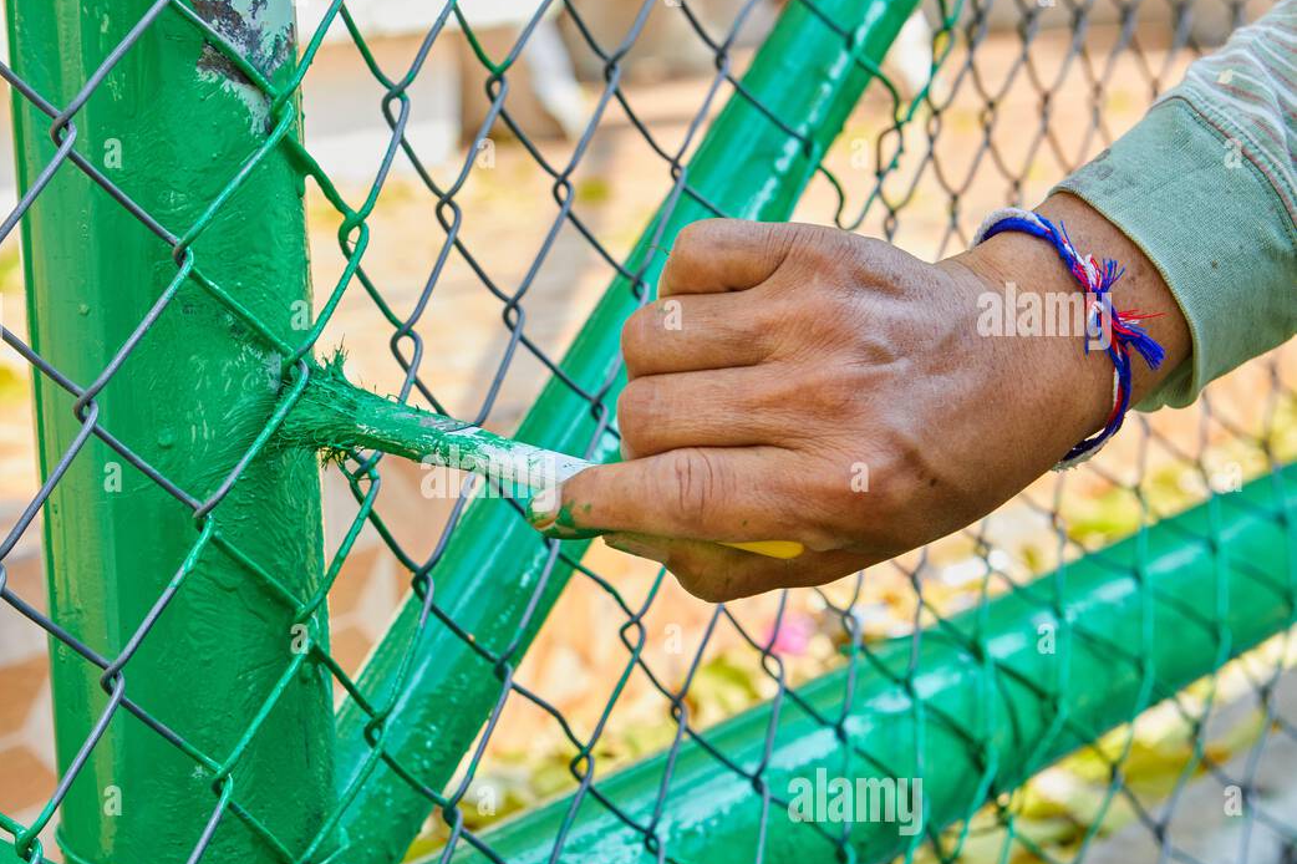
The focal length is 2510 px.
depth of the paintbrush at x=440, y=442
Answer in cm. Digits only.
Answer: 70.5
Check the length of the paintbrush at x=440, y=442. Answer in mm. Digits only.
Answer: 150
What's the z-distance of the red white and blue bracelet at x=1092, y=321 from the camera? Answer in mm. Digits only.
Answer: 703
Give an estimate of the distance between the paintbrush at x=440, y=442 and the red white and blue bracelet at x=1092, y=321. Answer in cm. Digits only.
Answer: 18.6
